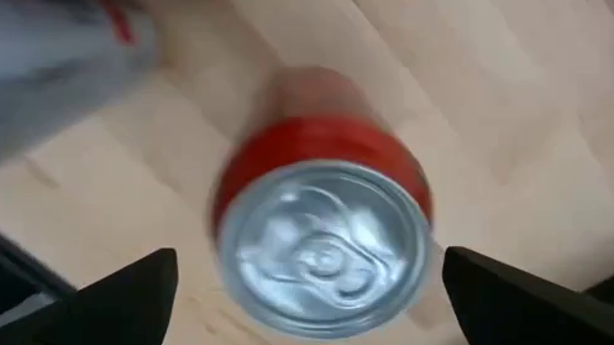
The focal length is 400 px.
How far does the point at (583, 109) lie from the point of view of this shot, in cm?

21.2 centimeters

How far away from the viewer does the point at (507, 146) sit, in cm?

21.8 centimeters

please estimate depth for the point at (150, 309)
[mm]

84 millimeters

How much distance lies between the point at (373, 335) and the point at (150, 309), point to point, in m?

0.212 meters

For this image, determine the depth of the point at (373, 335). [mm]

264 millimeters

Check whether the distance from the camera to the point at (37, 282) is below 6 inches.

no

